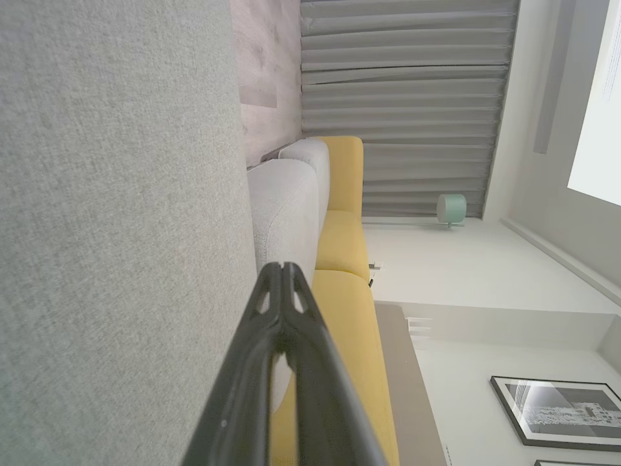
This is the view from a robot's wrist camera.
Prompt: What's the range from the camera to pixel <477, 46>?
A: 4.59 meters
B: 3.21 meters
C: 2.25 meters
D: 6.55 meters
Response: B

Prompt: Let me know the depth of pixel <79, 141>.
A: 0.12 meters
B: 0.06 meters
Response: A

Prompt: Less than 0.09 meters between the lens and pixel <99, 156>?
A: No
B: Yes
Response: A

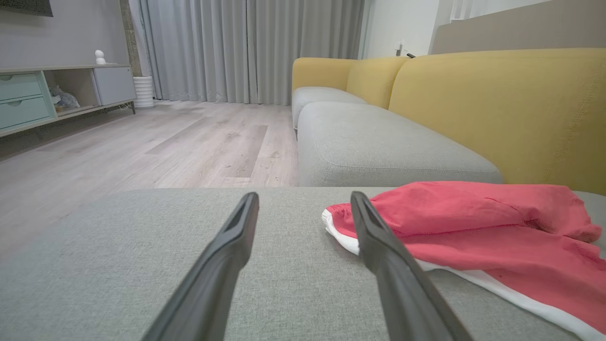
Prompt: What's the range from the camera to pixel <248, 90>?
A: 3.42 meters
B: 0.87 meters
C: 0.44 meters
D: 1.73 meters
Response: A

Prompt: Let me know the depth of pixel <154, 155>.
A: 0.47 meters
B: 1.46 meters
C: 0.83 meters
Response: B

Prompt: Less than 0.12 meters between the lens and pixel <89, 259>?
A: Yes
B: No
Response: B

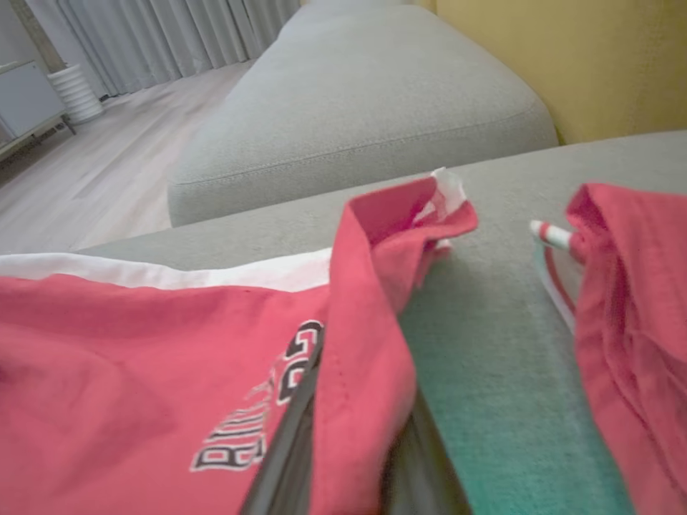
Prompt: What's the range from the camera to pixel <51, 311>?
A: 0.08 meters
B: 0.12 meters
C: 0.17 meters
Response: C

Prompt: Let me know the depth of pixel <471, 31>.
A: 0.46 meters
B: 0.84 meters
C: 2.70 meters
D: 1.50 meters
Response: B

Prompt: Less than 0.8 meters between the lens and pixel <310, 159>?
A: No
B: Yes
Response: B

